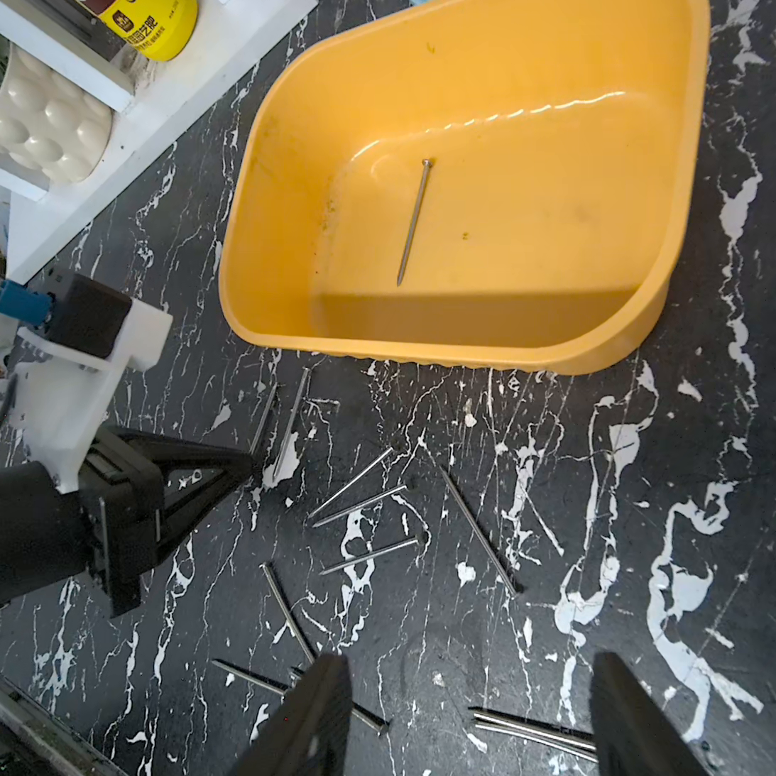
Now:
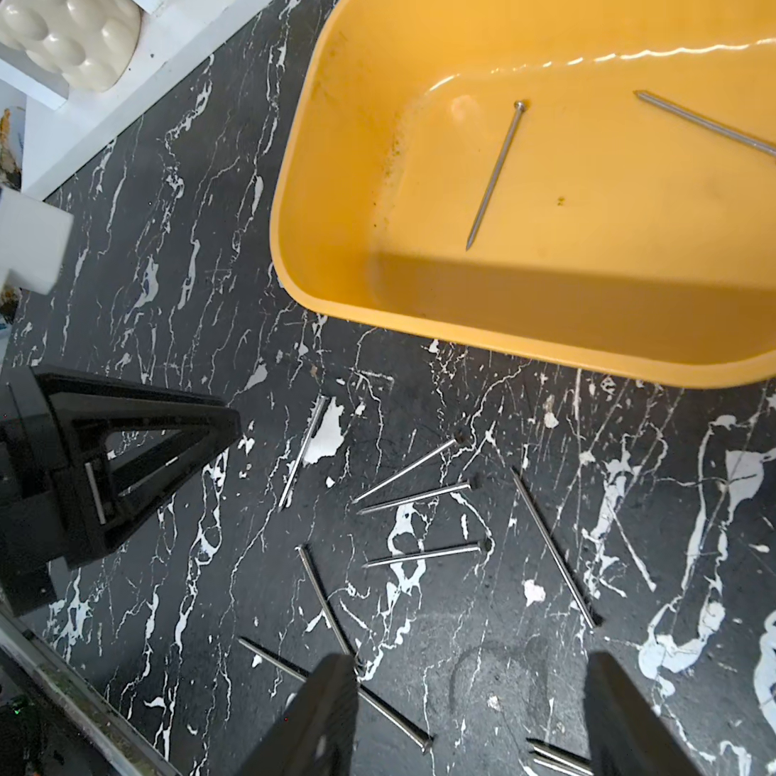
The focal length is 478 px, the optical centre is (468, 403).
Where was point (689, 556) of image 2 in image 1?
[587, 520]
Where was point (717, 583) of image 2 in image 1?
[611, 540]
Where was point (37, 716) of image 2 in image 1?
[24, 770]
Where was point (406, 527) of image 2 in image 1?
[356, 533]
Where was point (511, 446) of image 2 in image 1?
[439, 447]
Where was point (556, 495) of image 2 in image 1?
[478, 484]
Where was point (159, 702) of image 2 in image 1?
[140, 736]
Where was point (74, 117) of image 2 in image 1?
[54, 206]
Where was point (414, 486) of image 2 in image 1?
[361, 494]
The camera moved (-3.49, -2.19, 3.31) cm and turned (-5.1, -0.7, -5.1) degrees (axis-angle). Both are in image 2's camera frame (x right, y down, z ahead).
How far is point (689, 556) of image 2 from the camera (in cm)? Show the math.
Match in image 1: (587, 520)
Lens distortion: small, but non-square pixels can throw off triangulation
Depth ≈ 19.4 cm
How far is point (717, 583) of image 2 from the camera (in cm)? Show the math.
Match in image 1: (611, 540)
Lens distortion: small, but non-square pixels can throw off triangulation
Depth ≈ 18.8 cm
